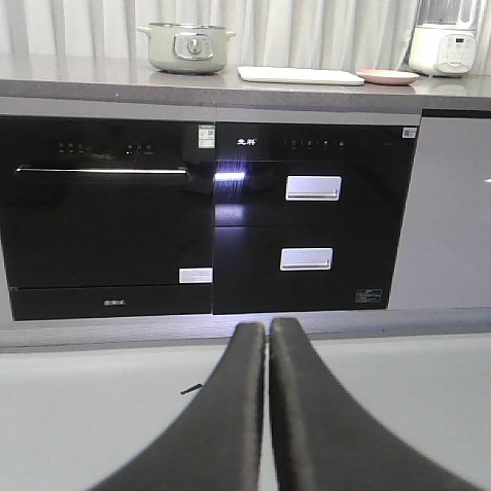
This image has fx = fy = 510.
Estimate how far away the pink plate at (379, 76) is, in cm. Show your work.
Physical size ≈ 18.1 cm
Edges: (357, 74), (415, 80)
Apparent size = sqrt((415 - 357)^2 + (80 - 74)^2) = 58 px
Distance = focal length * physical size / apparent size = 510 * 18.1 / 58 = 159.2 cm
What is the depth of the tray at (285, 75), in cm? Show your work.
Physical size ≈ 38.4 cm
Edges: (238, 73), (363, 79)
Apparent size = sqrt((363 - 238)^2 + (79 - 73)^2) = 125 px
Distance = focal length * physical size / apparent size = 510 * 38.4 / 125 = 156.7 cm
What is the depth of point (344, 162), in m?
1.488
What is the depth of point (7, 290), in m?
1.492
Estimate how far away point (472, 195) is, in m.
1.586
